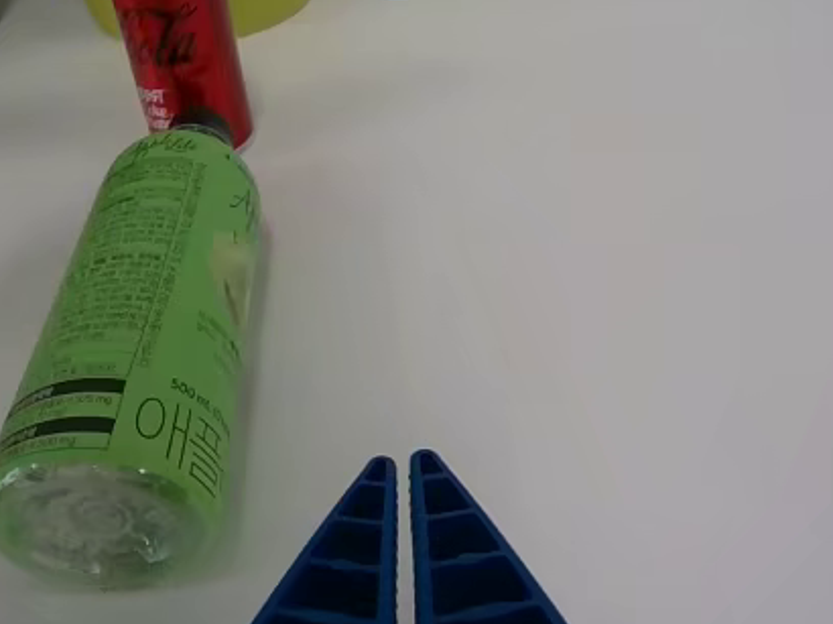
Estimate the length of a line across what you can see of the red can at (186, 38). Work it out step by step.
Physical size ≈ 4.7 cm
Opposite edges: (129, 50), (230, 30)
Apparent size = √((230 - 129)² + (50 - 30)²) = 103 px
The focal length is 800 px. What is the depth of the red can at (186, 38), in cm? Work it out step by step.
Depth = focal length × physical size / apparent size = 800 × 4.7 / 103 = 36.5 cm
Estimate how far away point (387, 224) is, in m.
0.36
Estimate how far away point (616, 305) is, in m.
0.32
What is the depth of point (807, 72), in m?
0.45
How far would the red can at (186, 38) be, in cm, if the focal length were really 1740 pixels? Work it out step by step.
Depth = focal length × physical size / apparent size = 1740 × 4.7 / 103 = 79.4 cm
